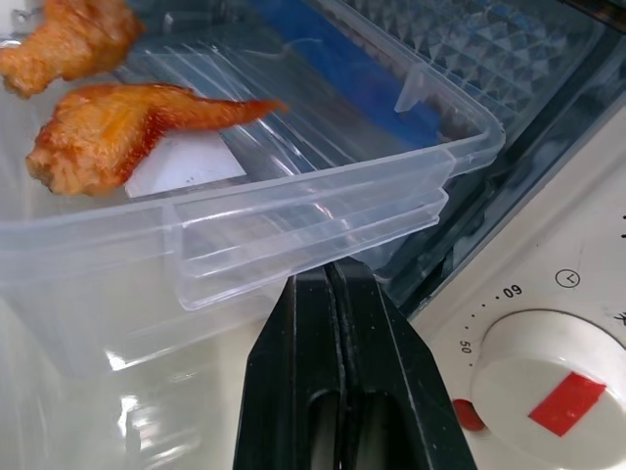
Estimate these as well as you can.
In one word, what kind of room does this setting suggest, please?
Kitchen
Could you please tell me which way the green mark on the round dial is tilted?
The mark on the dial is red, not green.
Give the depth of the control knob at [548, 377] relative to the camera. Round it. Say it as you would aloud.
eleven centimetres
What depth does the camera see point [560, 179] at? Round it. Say it as you would aloud.
ten centimetres
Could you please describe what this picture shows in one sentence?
A black gripper is at a clear plastic container holding what look like cooked chicken wings, beside a white appliance panel with a round dial.
Depth reading at point [217, 292]? Round it. Say it as you would aloud.
eight centimetres
Point [97, 61] further away than point [371, 340]?
yes
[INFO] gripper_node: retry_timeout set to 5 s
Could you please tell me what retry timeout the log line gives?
5 s
